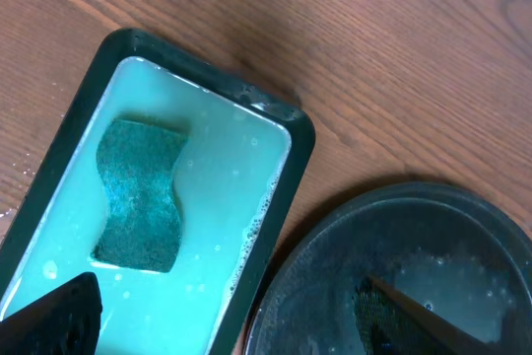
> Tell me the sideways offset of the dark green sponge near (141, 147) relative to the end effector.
Left 0.069 metres
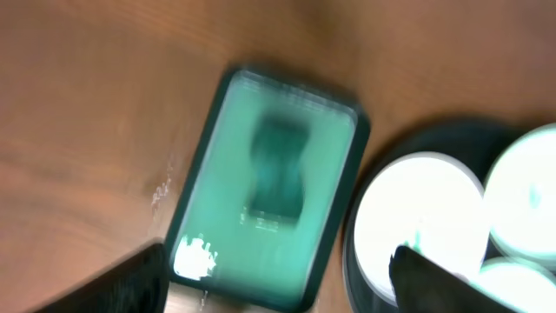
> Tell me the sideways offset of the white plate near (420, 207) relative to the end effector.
Right 0.190 metres
